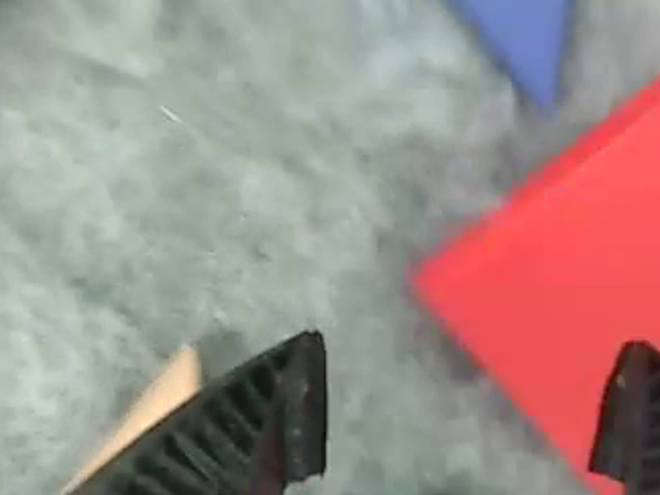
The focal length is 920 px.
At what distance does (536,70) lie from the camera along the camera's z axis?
131 mm

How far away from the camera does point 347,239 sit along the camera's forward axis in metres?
0.150

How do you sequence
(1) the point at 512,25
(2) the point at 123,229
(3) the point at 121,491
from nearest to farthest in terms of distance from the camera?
(3) the point at 121,491 < (1) the point at 512,25 < (2) the point at 123,229

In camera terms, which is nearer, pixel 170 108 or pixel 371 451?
pixel 170 108

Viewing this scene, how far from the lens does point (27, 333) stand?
0.507ft

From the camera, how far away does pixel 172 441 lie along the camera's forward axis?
0.337 ft

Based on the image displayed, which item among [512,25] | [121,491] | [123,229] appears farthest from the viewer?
[123,229]

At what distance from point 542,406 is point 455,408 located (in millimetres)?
17

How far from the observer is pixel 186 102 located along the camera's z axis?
142 millimetres

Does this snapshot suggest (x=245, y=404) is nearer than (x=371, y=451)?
Yes

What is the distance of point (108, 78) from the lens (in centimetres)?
14.1

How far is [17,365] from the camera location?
0.514ft

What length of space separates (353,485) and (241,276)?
45mm

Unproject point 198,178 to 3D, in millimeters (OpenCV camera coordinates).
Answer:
(-21, -11, 147)

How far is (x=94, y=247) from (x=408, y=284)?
0.167 feet

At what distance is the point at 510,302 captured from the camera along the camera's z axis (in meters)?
0.145

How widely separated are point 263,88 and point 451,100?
2.9 cm

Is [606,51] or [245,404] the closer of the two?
[245,404]

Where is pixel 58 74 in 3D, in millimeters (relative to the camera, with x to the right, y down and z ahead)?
(-40, -26, 140)

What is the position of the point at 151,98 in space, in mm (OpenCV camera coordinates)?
(-27, -23, 142)

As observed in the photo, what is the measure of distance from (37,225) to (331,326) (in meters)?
0.049

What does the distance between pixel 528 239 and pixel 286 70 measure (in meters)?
0.045

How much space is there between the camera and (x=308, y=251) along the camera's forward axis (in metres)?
0.151
